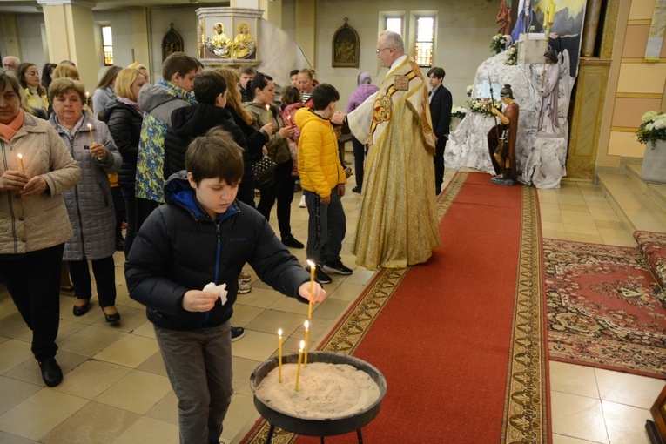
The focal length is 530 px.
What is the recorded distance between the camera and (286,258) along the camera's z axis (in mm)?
2029

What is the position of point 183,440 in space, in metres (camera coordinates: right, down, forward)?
(-0.56, 0.81, 1.98)

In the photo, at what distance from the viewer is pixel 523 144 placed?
30.5ft

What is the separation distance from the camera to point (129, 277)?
1.84 metres

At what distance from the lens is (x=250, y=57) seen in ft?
34.4

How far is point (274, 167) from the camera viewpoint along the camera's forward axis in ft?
14.7

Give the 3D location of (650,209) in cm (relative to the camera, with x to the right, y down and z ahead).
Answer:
(405, -16, 675)

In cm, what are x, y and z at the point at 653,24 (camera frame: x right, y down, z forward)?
(528, -325, 873)

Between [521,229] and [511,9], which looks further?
[511,9]

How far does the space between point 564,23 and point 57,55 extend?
12465 mm

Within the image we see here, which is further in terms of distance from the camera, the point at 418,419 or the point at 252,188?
the point at 252,188

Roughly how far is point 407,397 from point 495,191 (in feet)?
20.4

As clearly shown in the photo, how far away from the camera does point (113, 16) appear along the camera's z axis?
58.1 ft

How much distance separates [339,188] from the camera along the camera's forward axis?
4.41m

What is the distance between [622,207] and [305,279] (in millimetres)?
6306

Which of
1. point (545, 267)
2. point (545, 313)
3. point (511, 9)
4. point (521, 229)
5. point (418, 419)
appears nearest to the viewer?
point (418, 419)

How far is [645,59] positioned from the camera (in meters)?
8.91

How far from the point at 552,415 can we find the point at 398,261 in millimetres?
2208

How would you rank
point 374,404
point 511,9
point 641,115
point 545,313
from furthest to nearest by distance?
point 511,9, point 641,115, point 545,313, point 374,404

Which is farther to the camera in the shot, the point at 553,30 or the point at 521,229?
the point at 553,30

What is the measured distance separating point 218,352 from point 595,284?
3.70 meters

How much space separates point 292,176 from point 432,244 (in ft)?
5.00

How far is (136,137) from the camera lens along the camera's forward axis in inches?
159
